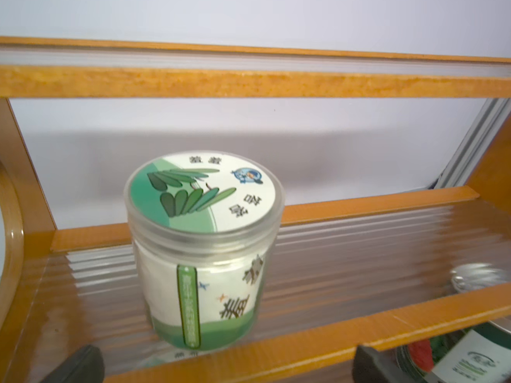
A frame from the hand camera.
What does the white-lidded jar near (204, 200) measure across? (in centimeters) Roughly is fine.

Around 7 cm across.

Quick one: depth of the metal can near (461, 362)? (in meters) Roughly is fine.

0.23 m, roughly.

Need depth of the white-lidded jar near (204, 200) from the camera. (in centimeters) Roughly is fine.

13 cm, roughly.

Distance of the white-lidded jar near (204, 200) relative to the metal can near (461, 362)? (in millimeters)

approx 275 mm

